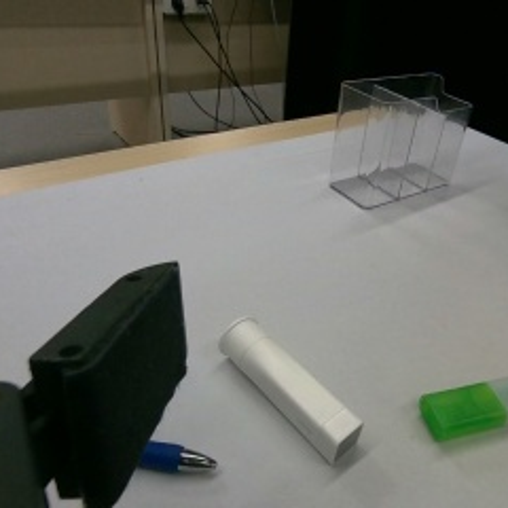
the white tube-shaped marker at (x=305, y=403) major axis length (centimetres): 9.0
